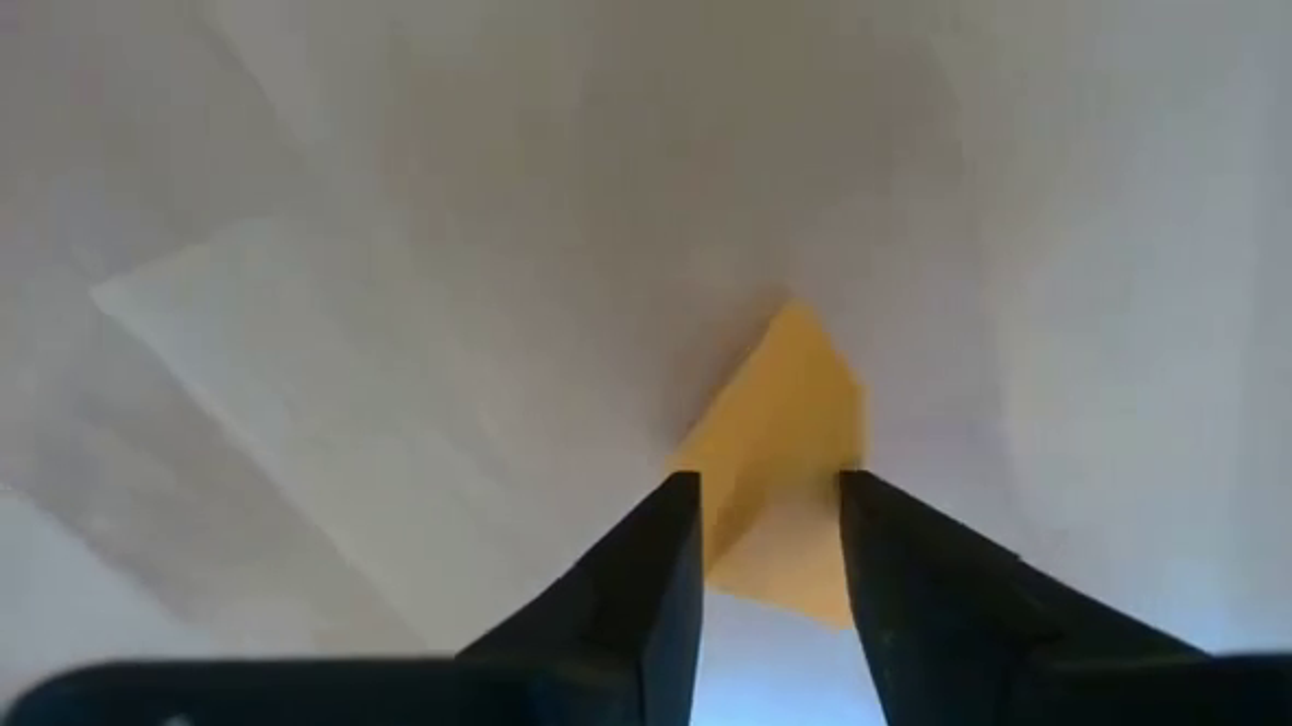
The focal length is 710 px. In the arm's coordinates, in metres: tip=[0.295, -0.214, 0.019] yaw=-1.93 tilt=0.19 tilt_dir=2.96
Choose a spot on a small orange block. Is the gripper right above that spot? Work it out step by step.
Small orange block: at (781, 449)
Spot straight below the gripper: (750, 430)
Error right in the image ≈ 0.007 m
Error up in the image ≈ -0.004 m
Image right, in the arm's axes = (cos(yaw), sin(yaw)) = (cos(-1.93), sin(-1.93)) = (-0.352, -0.936)
Image up, in the arm's axes = (-sin(yaw), cos(yaw)) = (0.936, -0.352)
Move = error right · image right + error up · image up = 0.007 · (-0.352, -0.936) + (-0.004) · (0.936, -0.352) = (-0.006, -0.005) m
Target = tip + move = (0.295, -0.214) + (-0.006, -0.005) = (0.289, -0.219) m
Length of the move = √((-0.006)² + (-0.005)²) = 0.008 m
Lined up (within 0.02 m)? 0.008 < 0.02, so yes
